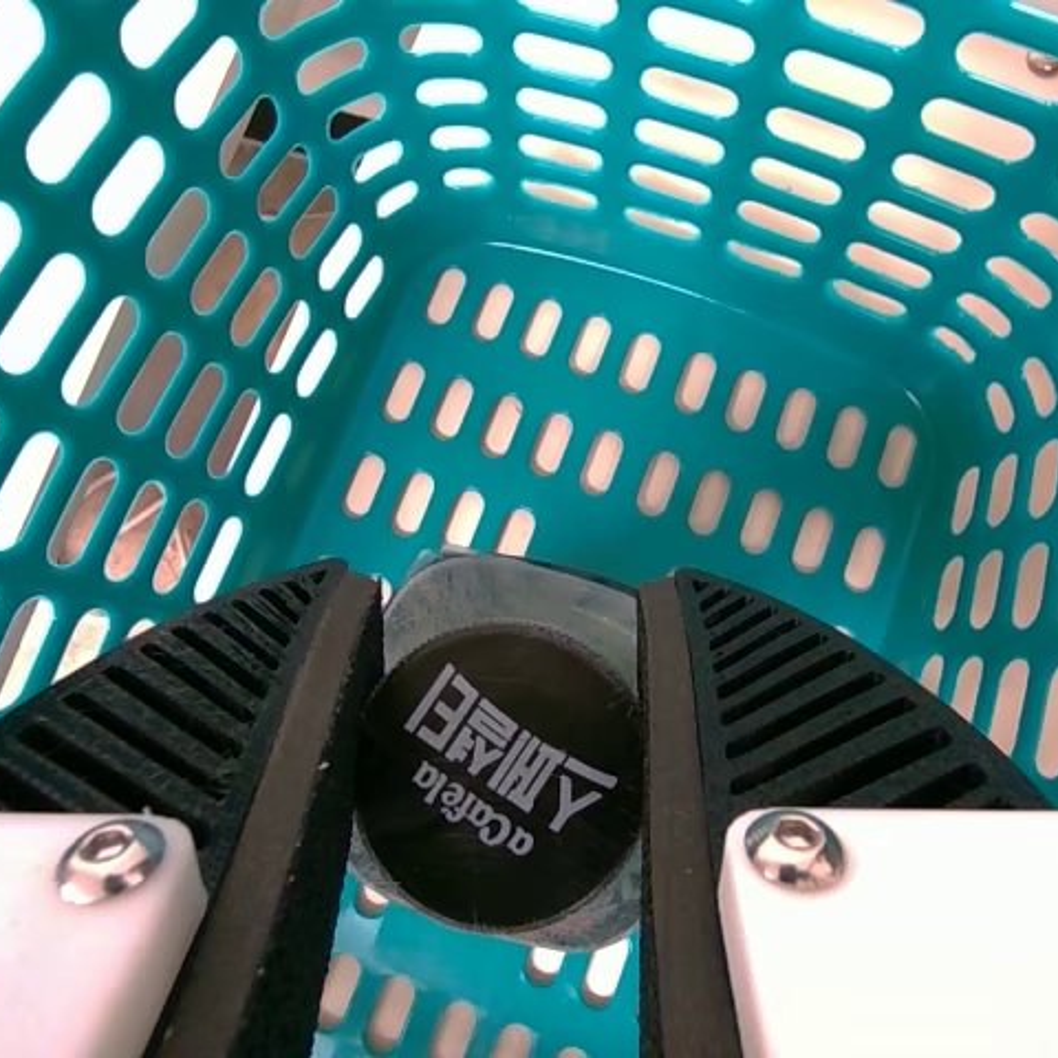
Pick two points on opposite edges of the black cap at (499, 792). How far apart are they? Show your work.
True size ≈ 3.7 cm
Edge pixels: (499, 624), (499, 929)
Apparent size = 929 - 624 = 305 px
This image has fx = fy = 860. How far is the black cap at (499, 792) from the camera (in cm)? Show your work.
Distance from the camera = focal length * true size / apparent size = 860 * 3.7 / 305 = 10.4 cm
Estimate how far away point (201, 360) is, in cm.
21.3
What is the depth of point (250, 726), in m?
0.090
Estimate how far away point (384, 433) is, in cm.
28.9
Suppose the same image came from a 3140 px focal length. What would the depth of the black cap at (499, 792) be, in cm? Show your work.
Distance from the camera = focal length * true size / apparent size = 3140 * 3.7 / 305 = 38.1 cm
